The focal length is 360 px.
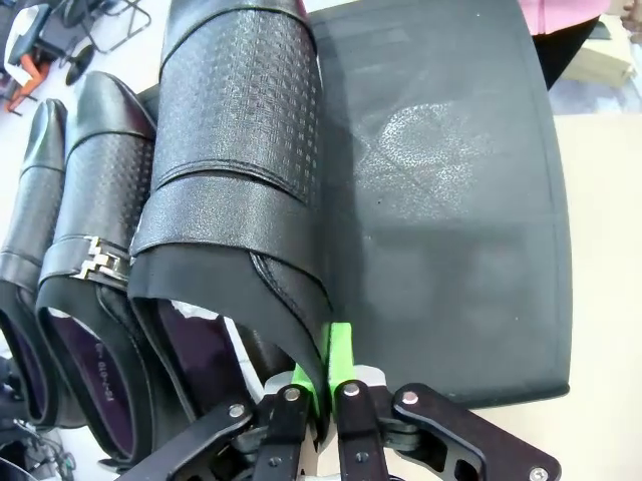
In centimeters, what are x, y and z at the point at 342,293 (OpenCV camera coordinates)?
(1.2, 2.7, 21.1)

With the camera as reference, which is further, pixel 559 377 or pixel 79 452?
pixel 79 452

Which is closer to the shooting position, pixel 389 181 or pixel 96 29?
pixel 389 181

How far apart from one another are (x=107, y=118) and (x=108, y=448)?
0.676 feet

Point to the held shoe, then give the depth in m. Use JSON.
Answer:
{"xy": [236, 150], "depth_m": 0.123}

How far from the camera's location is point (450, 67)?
0.573ft

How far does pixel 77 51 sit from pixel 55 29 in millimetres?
307

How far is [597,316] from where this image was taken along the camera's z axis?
222 mm

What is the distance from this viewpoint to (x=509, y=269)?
0.181m

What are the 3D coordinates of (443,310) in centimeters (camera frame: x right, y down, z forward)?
(6.8, 3.6, 19.5)

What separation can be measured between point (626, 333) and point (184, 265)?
31.0 cm

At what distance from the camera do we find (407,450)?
0.094 meters

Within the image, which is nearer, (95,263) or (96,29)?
(95,263)

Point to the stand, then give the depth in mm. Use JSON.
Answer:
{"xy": [451, 200], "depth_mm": 186}

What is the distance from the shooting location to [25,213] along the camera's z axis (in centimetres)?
20.7

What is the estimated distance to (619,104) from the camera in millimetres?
942

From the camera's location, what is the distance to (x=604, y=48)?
0.793m

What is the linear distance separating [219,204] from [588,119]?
1.002 ft

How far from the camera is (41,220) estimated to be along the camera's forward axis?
0.211 meters
